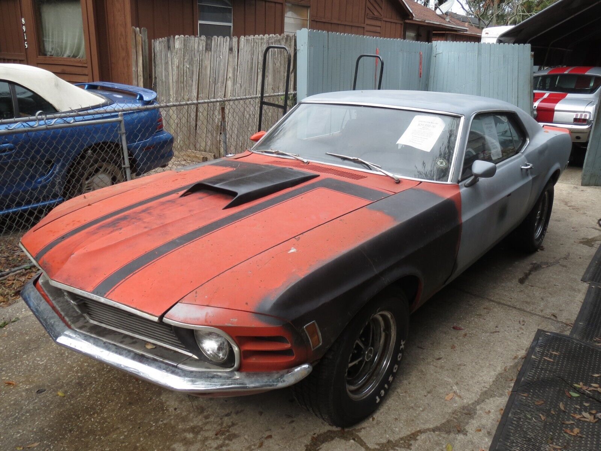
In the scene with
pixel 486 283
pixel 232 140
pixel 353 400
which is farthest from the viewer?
pixel 232 140

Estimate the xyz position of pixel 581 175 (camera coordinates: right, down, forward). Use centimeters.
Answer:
(449, -79, 810)

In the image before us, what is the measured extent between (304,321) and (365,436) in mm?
895

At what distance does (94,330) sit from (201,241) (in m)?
0.67

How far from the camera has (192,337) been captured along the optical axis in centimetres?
214

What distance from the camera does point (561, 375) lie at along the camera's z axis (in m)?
3.06

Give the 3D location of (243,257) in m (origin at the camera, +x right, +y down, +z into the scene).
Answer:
(-0.26, 0.15, 2.29)

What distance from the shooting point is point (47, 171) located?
5.04 meters

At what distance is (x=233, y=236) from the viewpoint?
2.50 meters

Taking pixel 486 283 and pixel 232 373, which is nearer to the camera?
pixel 232 373

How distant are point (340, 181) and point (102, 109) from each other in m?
3.55

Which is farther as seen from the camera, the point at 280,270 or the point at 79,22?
the point at 79,22

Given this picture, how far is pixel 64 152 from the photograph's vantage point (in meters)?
5.14

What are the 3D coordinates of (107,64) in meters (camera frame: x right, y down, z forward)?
(-3.80, -3.16, 9.96)

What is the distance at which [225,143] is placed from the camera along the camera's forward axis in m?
6.07

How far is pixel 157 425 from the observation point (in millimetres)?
2660

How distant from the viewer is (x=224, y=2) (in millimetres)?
11102

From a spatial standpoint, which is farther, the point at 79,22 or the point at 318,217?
the point at 79,22

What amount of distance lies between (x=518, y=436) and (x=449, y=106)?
2.18 meters

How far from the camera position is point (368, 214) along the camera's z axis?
9.01 ft

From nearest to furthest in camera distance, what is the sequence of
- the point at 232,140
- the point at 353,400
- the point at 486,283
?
the point at 353,400 → the point at 486,283 → the point at 232,140

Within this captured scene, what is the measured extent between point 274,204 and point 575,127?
26.3ft

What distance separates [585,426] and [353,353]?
1.26 metres
